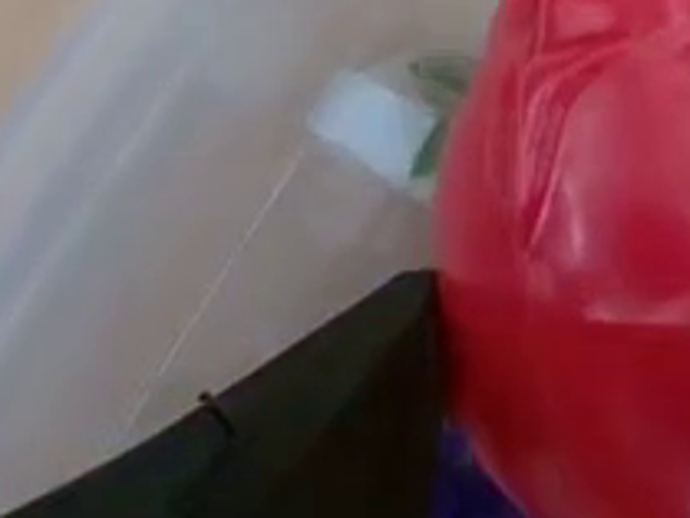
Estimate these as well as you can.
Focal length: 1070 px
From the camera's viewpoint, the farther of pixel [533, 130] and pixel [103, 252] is pixel [103, 252].
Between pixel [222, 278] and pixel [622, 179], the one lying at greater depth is pixel [222, 278].
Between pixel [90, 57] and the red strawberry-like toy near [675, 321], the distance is 114 millimetres.
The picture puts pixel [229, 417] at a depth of 77 millimetres.
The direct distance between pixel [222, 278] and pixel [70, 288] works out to 21 millimetres.
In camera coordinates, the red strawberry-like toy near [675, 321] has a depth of 79 millimetres.
